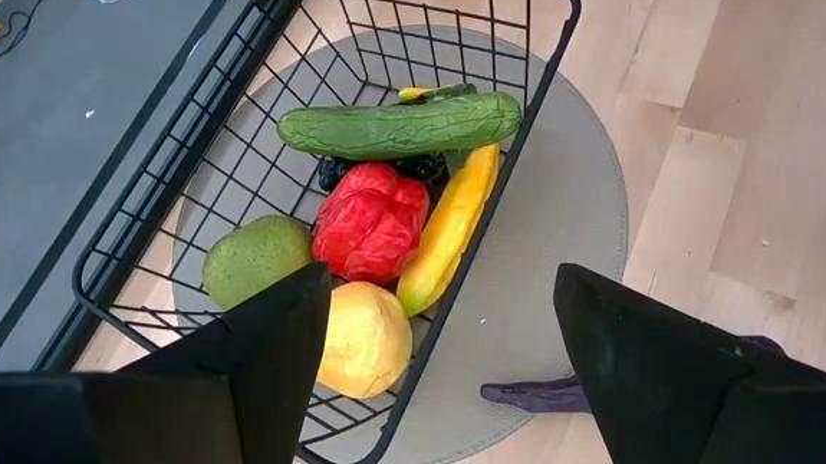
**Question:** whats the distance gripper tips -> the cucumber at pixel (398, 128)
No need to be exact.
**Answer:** Roughly 18 centimetres.

